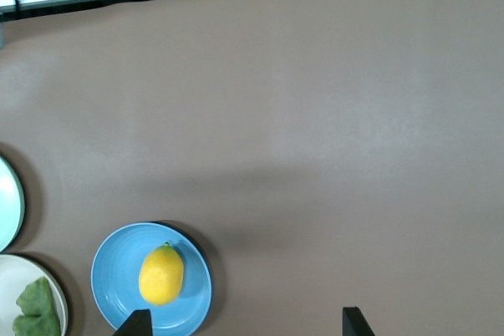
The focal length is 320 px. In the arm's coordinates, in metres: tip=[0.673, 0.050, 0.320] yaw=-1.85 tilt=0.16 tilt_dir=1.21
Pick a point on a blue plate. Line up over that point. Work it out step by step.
Blue plate: at (121, 253)
Spot straight below the gripper: (294, 212)
Offset right in the picture ≈ -0.277 m
Offset up in the picture ≈ -0.068 m
Picture right, in the arm's axes = (cos(yaw), sin(yaw)) = (cos(-1.85), sin(-1.85)) = (-0.276, -0.961)
Picture up, in the arm's axes = (-sin(yaw), cos(yaw)) = (0.961, -0.276)
Move = offset right × picture right + offset up × picture up = -0.277 × (-0.276, -0.961) + (-0.068) × (0.961, -0.276) = (0.011, 0.285) m
Target = tip + move = (0.673, 0.050) + (0.011, 0.285) = (0.684, 0.335) m
Length of the move = √(0.011² + 0.285²) = 0.285 m
Already lined up (within 0.02 m)? 0.285 ≥ 0.02, so no
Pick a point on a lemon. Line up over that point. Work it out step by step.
Lemon: at (162, 268)
Spot straight below the gripper: (294, 212)
Offset right in the picture ≈ -0.182 m
Offset up in the picture ≈ -0.072 m
Picture right, in the arm's axes = (cos(yaw), sin(yaw)) = (cos(-1.85), sin(-1.85)) = (-0.276, -0.961)
Picture up, in the arm's axes = (-sin(yaw), cos(yaw)) = (0.961, -0.276)
Move = offset right × picture right + offset up × picture up = -0.182 × (-0.276, -0.961) + (-0.072) × (0.961, -0.276) = (-0.019, 0.195) m
Target = tip + move = (0.673, 0.050) + (-0.019, 0.195) = (0.654, 0.245) m
Length of the move = √((-0.019)² + 0.195²) = 0.196 m
Already lined up (within 0.02 m)? 0.196 ≥ 0.02, so no
